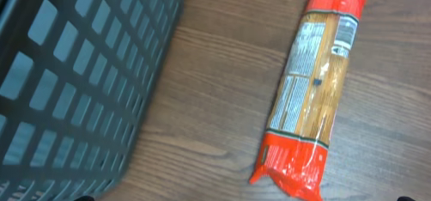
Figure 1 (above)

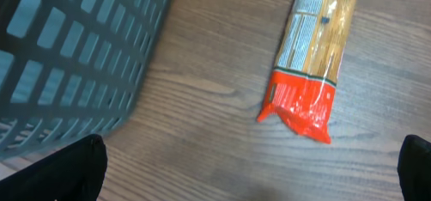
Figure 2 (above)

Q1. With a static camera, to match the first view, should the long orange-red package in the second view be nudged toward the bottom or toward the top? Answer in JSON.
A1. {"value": "toward the bottom"}

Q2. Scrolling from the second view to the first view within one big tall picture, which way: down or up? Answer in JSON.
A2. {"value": "up"}

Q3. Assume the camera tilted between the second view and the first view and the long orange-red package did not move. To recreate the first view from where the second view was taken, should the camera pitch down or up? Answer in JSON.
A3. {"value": "up"}

